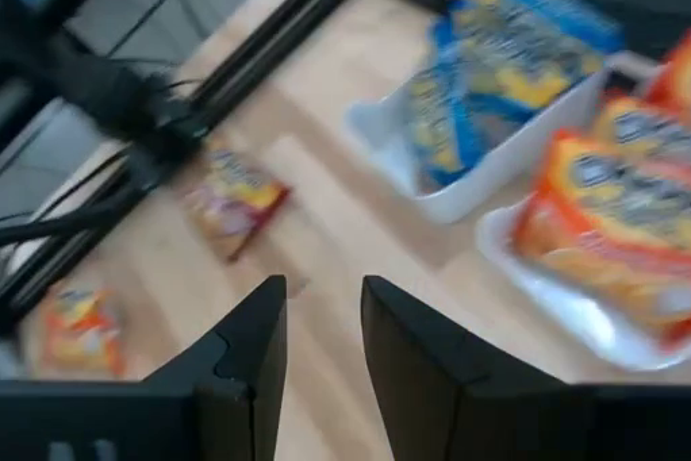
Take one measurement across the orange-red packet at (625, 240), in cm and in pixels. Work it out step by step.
Actual span ≈ 9.5 cm
Edge pixels: (594, 292), (666, 176)
Span in pixels = sqrt((666 - 594)^2 + (292 - 176)^2) = 137 px
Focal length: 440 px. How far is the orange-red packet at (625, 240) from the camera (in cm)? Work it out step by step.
Depth = focal length * actual span / span in pixels = 440 * 9.5 / 137 = 30.5 cm
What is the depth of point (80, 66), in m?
0.52
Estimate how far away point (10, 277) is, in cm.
68.1
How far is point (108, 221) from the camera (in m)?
0.65
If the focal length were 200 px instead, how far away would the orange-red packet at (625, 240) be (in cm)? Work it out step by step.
Depth = focal length * actual span / span in pixels = 200 * 9.5 / 137 = 13.9 cm
